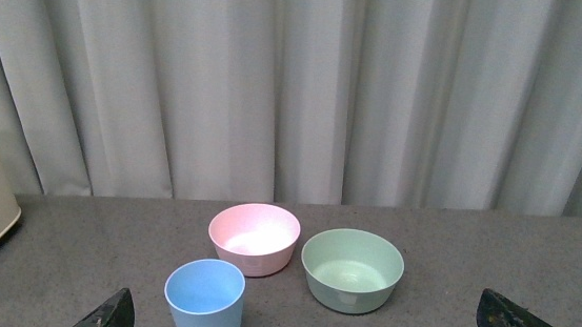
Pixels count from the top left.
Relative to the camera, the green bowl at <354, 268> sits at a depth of 54.5 centimetres.
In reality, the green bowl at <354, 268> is 12.1 centimetres wide.
